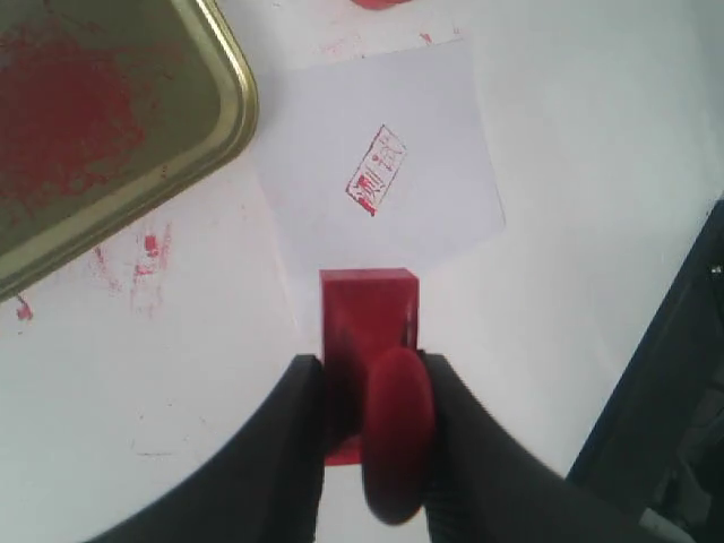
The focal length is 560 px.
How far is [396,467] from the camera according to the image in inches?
2.96

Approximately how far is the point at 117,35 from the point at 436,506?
181 mm

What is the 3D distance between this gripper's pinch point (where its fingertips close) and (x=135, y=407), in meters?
0.106

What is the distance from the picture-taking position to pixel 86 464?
0.587 ft

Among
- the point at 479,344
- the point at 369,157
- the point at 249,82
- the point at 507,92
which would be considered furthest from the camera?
the point at 507,92

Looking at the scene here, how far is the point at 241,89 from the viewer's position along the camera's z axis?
209mm

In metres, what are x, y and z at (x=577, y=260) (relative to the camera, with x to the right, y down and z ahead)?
(0.138, 0.009, 0.355)

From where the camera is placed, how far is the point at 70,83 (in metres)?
0.178

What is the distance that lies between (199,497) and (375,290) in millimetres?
60

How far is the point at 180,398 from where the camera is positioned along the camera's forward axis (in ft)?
0.649

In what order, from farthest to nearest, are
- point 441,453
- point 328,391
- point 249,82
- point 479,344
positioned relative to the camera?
1. point 479,344
2. point 249,82
3. point 328,391
4. point 441,453

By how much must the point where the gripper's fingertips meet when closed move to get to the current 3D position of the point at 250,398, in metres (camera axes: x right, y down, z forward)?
(-0.044, 0.027, 0.095)

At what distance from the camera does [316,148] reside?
236 millimetres

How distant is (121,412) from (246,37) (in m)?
0.144

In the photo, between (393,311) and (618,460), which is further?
(618,460)

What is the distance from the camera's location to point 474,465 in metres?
0.075

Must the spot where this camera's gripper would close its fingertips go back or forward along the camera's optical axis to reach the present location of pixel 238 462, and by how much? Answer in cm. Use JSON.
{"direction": "back", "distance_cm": 4.4}

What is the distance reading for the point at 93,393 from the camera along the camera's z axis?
18.1 cm

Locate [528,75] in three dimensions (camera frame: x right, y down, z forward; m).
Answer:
(0.099, -0.101, 0.330)

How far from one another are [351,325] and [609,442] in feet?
1.070

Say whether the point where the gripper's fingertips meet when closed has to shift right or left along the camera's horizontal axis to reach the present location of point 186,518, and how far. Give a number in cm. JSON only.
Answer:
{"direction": "left", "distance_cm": 2.1}

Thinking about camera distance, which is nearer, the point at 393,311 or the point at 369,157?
the point at 393,311

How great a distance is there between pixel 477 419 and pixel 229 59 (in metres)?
0.166

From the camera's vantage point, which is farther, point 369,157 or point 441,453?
point 369,157

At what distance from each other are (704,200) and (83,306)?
1.598 feet

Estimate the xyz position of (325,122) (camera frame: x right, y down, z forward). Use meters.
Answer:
(-0.015, -0.053, 0.240)

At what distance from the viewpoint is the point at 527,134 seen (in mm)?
327
